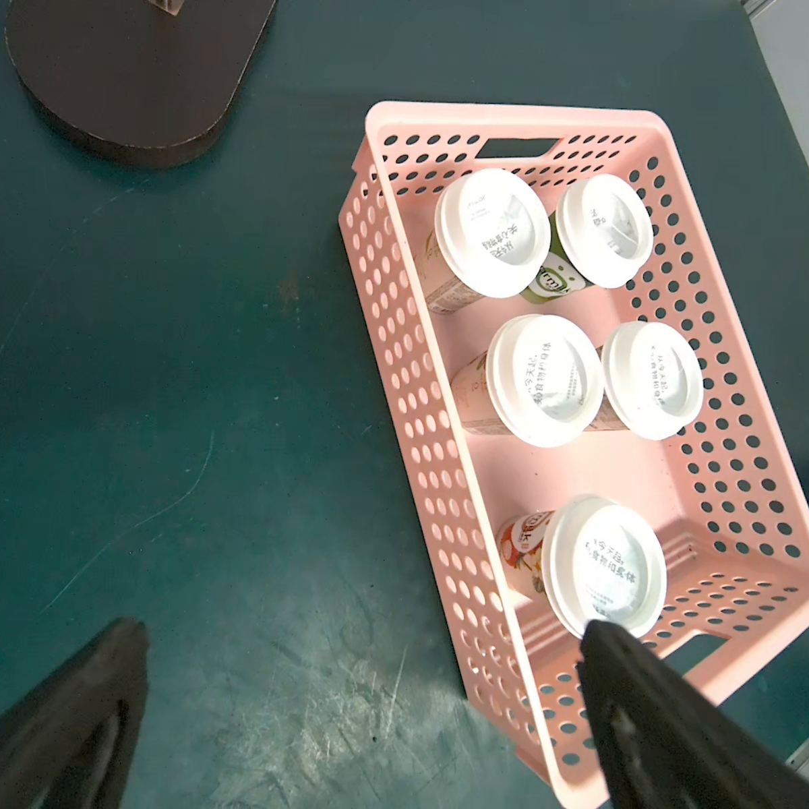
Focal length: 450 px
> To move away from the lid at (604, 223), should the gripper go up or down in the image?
down
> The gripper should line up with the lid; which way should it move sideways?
right
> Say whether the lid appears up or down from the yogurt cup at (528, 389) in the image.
up
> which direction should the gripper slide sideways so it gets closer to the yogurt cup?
right
